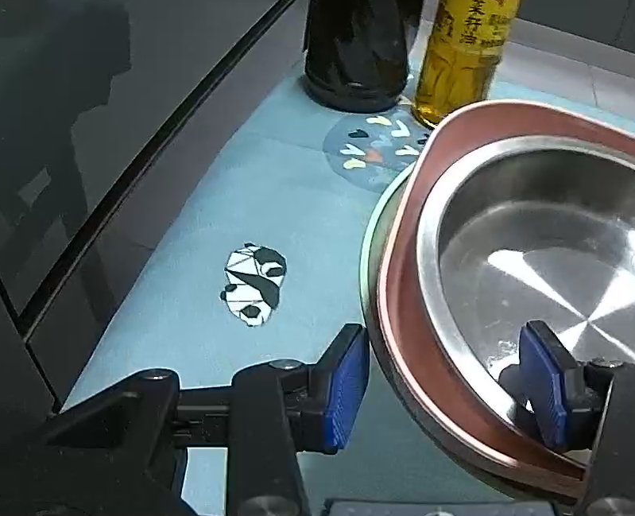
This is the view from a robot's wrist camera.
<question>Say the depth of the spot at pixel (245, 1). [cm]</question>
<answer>65.4</answer>
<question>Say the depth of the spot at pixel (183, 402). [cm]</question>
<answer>9.9</answer>
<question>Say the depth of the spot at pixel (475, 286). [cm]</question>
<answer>17.6</answer>
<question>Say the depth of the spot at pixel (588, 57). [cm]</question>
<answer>160.1</answer>
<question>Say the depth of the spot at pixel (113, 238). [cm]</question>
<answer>51.6</answer>
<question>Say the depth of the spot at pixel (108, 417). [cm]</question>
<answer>9.4</answer>
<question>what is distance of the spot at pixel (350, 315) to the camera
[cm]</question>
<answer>30.7</answer>
